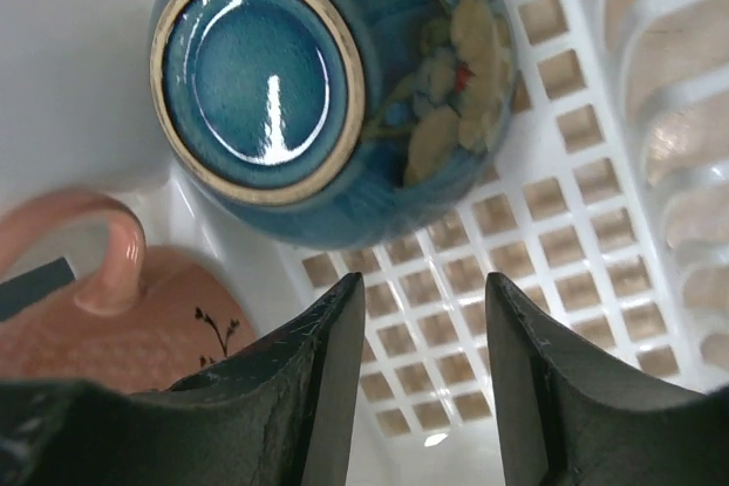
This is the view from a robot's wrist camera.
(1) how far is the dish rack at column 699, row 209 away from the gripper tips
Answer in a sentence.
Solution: The straight-line distance between the gripper tips and the dish rack is 10.4cm.
